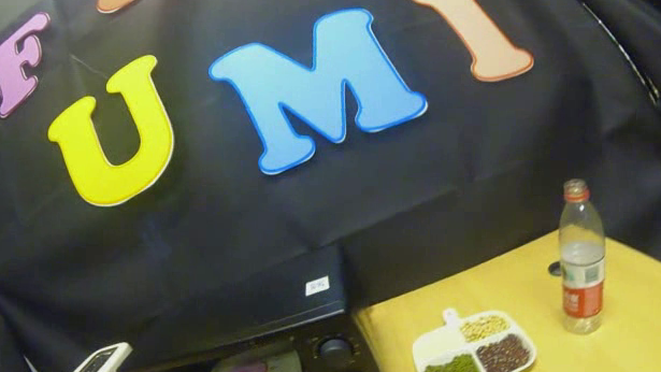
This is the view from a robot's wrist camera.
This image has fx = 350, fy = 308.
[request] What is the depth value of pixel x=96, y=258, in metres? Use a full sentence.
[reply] Pixel x=96, y=258 lies at roughly 0.623 m from the camera.
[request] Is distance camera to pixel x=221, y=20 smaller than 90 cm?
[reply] yes
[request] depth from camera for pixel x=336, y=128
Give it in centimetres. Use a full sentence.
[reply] From the lens, pixel x=336, y=128 is about 61.5 cm away.
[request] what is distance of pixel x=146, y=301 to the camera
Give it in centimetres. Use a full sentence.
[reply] From the viewpoint of this photo, pixel x=146, y=301 is 63.0 cm away.
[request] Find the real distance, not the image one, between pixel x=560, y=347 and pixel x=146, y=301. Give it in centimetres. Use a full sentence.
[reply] As the crow flies, pixel x=560, y=347 to pixel x=146, y=301 is 77.5 cm.
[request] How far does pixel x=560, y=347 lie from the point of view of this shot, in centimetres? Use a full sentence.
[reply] The estimated depth of pixel x=560, y=347 from the camera is 32.5 cm.
